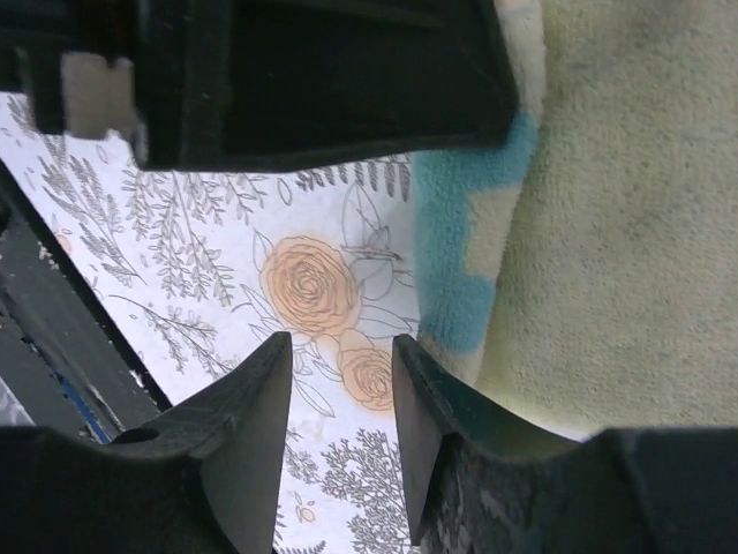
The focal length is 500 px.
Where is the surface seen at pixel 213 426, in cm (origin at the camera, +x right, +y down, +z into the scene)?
(-2.5, 2.4, 7.7)

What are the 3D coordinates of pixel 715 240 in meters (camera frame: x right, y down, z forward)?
(0.077, -0.008, 0.114)

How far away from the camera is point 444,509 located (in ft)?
0.222

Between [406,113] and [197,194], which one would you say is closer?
[406,113]

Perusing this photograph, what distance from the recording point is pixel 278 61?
0.076 metres

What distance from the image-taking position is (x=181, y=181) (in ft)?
0.626

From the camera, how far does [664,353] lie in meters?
0.127

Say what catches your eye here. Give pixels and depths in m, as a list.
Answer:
- yellow towel (657, 231): 0.118 m

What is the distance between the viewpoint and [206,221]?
0.192 m

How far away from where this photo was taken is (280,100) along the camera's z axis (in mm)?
77

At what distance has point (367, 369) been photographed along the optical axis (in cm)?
18.6

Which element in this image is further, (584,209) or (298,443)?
(298,443)

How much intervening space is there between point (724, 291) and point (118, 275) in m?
0.226

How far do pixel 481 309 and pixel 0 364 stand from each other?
307 mm

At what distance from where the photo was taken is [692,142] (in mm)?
110

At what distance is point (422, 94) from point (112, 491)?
8.3 centimetres

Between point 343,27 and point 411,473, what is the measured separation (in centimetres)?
8.4

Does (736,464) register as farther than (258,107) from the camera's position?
No
